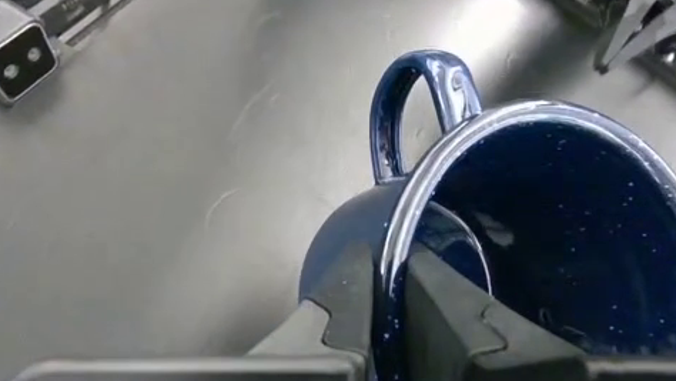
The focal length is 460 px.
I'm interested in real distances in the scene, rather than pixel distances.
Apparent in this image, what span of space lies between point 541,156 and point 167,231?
0.240 m

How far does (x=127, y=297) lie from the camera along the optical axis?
280 mm

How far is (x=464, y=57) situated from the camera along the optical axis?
43.8 centimetres

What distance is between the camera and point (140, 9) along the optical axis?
1.169ft

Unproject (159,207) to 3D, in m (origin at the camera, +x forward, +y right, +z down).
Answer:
(0.306, -0.120, 0.011)

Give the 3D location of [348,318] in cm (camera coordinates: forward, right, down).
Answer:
(6.7, 0.2, 1.9)

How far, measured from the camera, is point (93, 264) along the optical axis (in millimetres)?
281

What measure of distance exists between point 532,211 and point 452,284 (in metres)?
0.098

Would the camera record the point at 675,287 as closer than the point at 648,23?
Yes

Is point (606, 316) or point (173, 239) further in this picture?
point (173, 239)

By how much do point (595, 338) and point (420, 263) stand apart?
0.291ft

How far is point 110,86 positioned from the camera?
1.074ft

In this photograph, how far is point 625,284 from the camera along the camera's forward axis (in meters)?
0.139

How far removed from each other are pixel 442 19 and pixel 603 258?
0.358 metres

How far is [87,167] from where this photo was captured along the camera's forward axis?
30.2cm

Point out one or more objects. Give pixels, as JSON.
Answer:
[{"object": "handle", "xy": [421, 102]}]

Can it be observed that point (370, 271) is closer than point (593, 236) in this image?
Yes

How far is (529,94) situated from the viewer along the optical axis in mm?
445
